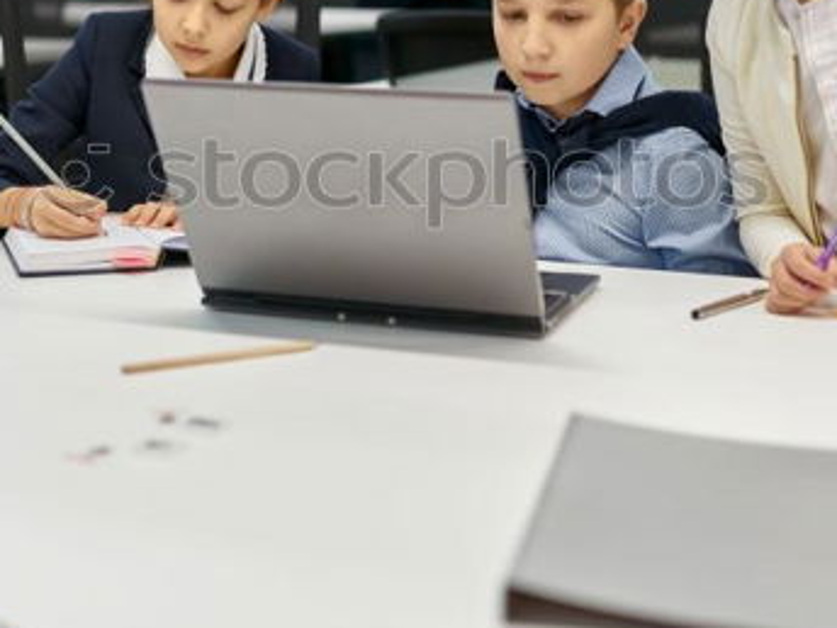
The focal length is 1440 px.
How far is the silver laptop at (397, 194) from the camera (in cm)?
109.5
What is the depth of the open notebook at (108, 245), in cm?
135.5
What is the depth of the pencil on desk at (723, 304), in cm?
121.7
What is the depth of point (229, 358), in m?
1.05
